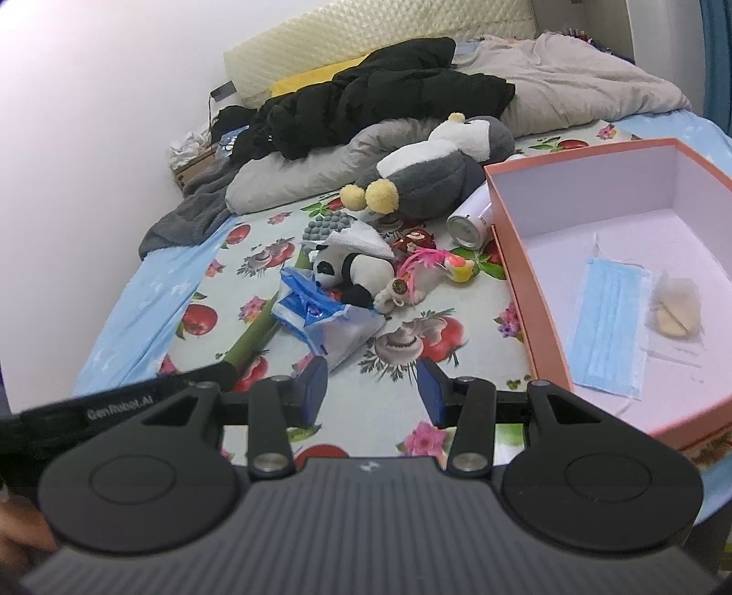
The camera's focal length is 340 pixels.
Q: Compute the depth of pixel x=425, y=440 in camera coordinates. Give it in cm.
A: Approximately 28.8 centimeters
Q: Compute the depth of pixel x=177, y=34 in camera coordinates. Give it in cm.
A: Approximately 143.5 centimeters
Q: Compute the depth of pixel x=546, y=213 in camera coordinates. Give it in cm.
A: Approximately 40.0 centimeters
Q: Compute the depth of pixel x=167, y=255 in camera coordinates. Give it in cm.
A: Approximately 84.6 centimeters
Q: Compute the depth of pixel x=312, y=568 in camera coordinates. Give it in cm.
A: Approximately 3.6 centimeters
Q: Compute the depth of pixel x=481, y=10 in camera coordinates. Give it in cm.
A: Approximately 133.6 centimeters
